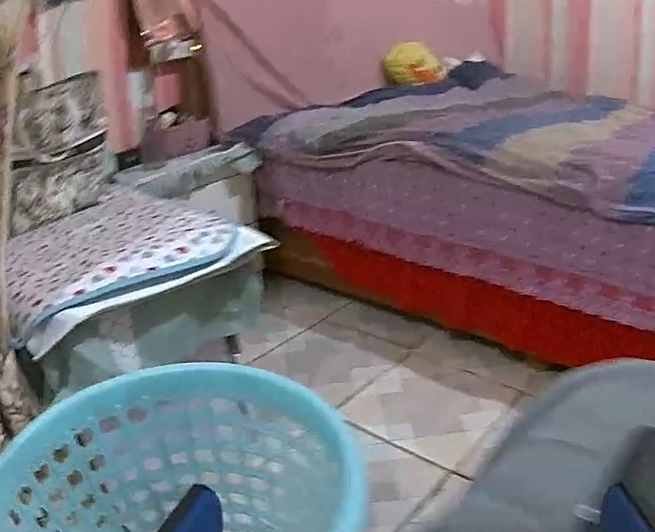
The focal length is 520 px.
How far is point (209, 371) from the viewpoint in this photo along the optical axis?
37.0 centimetres

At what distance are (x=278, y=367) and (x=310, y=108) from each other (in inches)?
35.60

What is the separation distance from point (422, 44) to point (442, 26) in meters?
0.358

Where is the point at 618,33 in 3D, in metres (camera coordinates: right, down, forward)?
(1.504, -1.339, 2.303)

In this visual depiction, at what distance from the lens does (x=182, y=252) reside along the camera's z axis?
0.712 metres

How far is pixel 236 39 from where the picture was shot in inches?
62.92

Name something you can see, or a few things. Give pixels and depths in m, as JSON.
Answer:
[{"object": "basket", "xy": [173, 427], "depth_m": 0.380}]

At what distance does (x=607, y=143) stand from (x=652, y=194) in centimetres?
27.9

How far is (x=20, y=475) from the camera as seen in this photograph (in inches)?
11.34

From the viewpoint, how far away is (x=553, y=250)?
0.977 metres

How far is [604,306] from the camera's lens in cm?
92.9

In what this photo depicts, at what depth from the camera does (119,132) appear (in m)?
1.486

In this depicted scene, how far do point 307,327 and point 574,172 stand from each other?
811 mm

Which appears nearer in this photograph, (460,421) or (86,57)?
(460,421)

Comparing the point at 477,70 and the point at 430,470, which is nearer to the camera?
the point at 430,470

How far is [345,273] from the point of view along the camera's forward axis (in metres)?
1.448

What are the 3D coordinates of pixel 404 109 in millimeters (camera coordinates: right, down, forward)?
(231, -503, 1590)

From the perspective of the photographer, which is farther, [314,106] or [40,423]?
[314,106]
